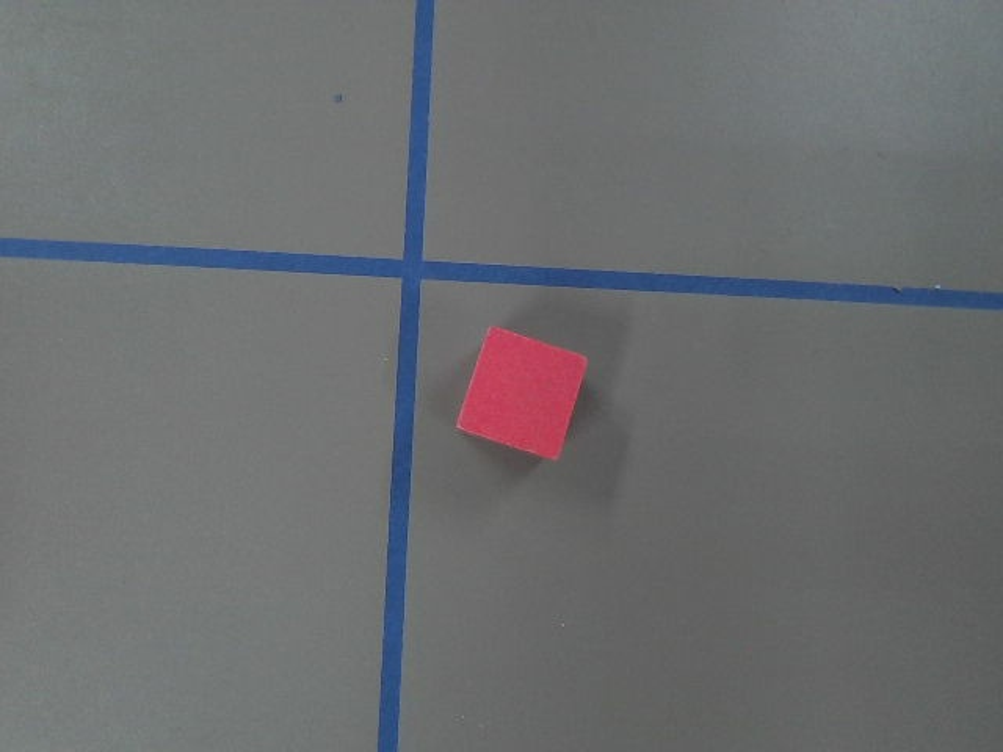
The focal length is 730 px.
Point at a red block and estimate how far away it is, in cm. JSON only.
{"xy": [524, 387], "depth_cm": 33.7}
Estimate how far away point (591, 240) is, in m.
0.397
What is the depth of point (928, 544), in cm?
39.7
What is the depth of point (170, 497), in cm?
37.3
